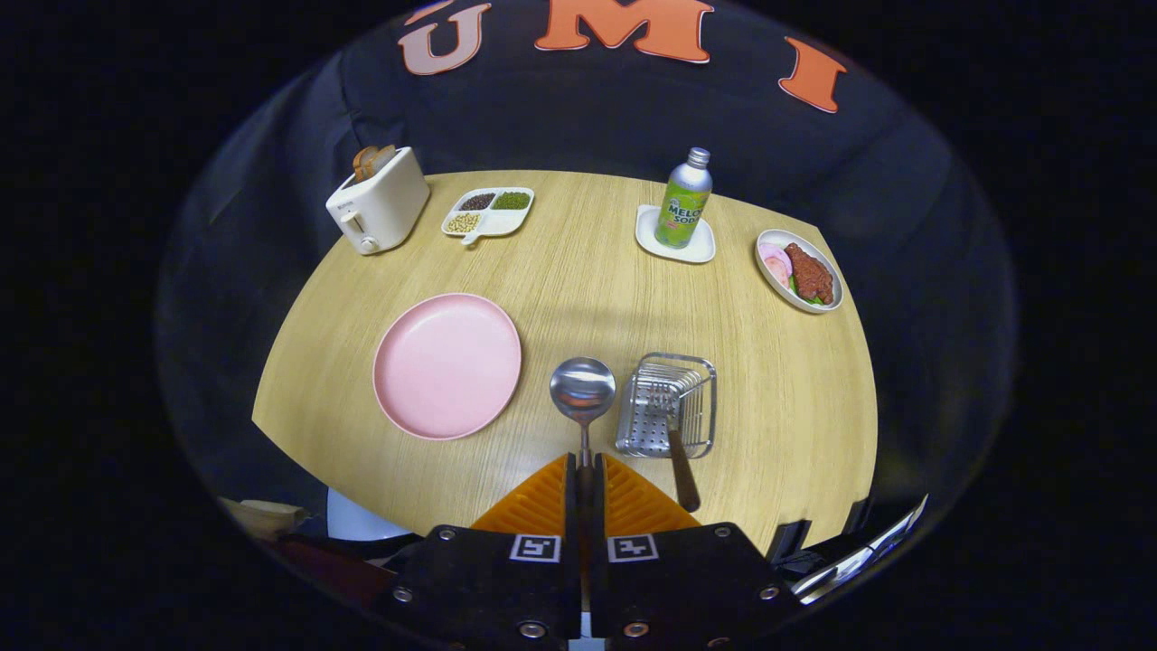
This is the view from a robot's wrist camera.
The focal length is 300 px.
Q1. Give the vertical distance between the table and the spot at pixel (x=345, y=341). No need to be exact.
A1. 0in

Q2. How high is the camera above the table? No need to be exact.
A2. 13in

